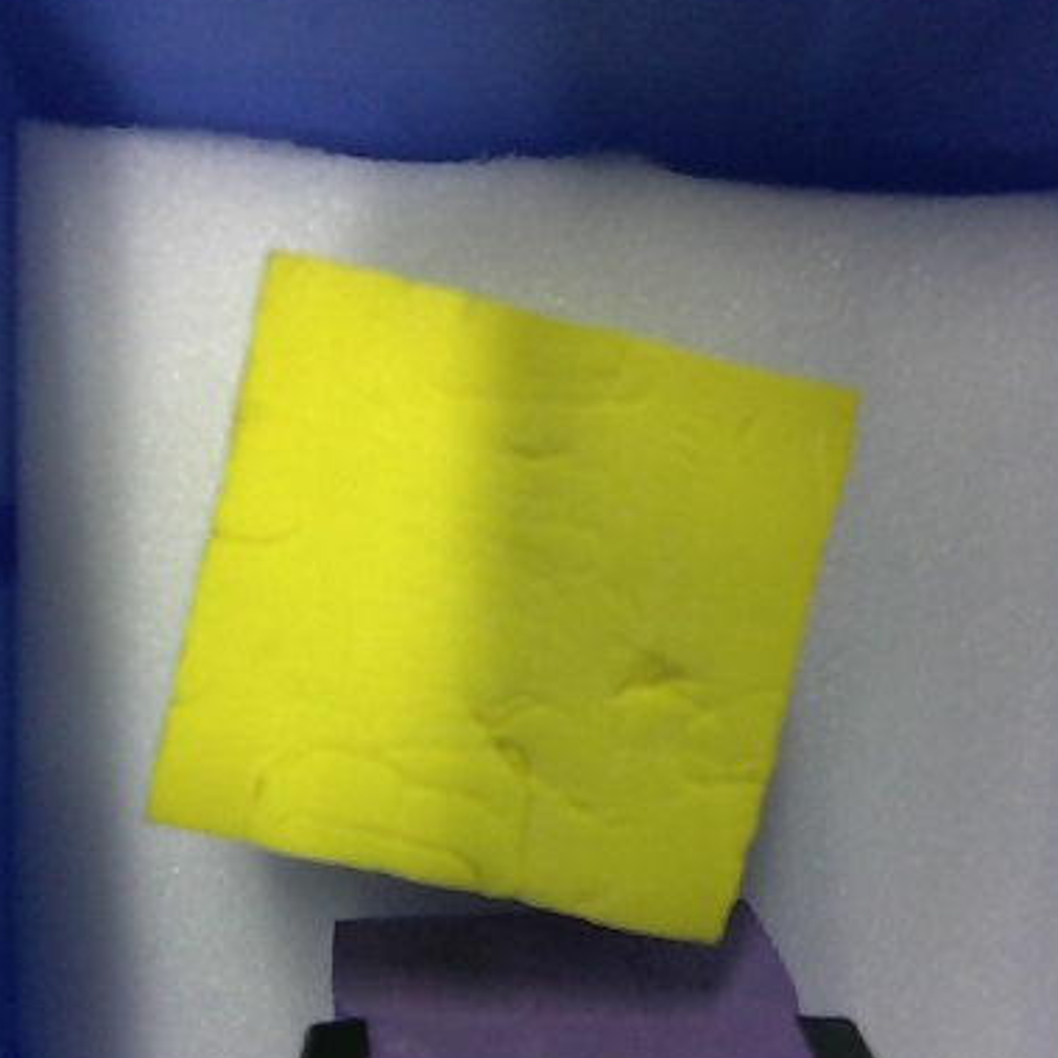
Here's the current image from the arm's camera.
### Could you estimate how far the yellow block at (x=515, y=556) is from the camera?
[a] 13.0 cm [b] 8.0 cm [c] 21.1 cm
a

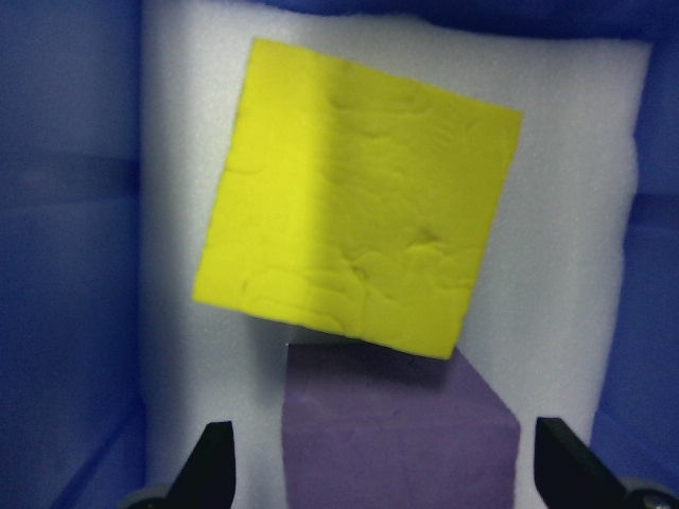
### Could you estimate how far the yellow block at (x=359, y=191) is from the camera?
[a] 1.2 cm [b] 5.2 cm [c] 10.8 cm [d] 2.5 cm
c

